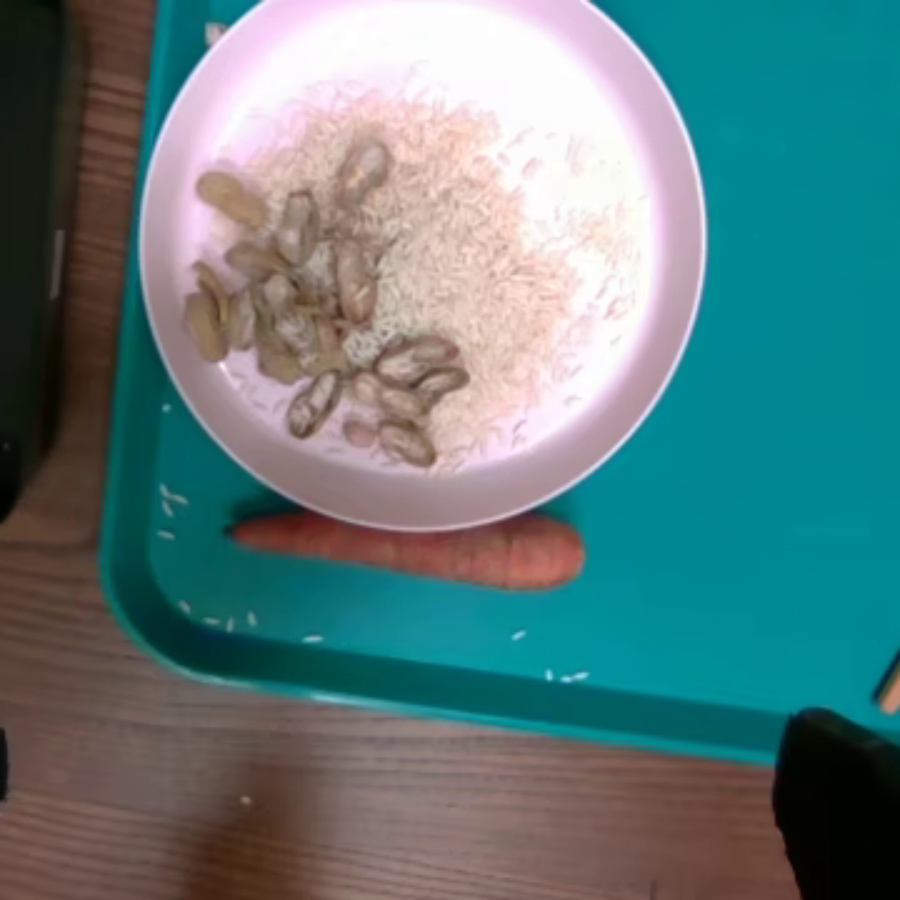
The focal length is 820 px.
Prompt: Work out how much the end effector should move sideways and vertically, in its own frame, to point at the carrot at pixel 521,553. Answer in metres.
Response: 0.046 metres right, then 0.087 metres down

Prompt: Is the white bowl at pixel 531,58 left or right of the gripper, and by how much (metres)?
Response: 0.046 metres right

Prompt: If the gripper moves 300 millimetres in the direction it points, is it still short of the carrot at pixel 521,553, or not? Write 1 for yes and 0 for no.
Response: 0

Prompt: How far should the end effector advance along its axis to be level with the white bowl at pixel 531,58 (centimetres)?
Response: 22.7 centimetres

